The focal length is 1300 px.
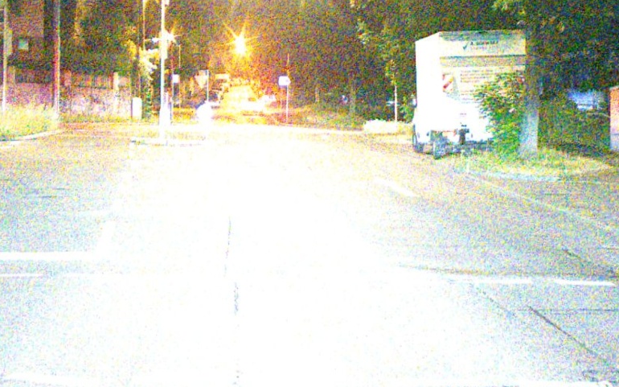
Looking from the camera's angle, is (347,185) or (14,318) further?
(347,185)

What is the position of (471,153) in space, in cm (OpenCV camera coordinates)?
(373, -90, 3007)

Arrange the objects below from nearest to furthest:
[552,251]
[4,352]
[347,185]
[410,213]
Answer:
[4,352], [552,251], [410,213], [347,185]

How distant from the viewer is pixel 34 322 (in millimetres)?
8885

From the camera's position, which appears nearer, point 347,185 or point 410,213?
point 410,213

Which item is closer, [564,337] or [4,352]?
[4,352]

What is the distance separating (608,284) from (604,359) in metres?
3.31

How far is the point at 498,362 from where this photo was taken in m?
7.82

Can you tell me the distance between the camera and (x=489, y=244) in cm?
1410

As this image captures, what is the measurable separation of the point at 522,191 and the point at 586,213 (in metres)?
4.38

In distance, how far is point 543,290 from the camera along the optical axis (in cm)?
1069

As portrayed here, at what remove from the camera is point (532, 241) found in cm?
1448

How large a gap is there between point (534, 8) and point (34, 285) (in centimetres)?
1807

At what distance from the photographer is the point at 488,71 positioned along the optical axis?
103 ft

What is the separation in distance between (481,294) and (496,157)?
61.0 ft

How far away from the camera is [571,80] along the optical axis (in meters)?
60.8

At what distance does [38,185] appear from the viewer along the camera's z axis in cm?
2132

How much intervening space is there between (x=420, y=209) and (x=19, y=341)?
1064 centimetres

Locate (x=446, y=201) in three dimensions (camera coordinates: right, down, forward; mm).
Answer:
(2075, 109, 19773)

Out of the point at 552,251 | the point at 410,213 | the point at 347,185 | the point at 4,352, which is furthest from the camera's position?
the point at 347,185

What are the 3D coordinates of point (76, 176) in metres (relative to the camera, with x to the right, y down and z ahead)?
(-4.18, -0.28, 23.25)

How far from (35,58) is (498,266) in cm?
6201

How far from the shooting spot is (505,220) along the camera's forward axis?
17205 mm
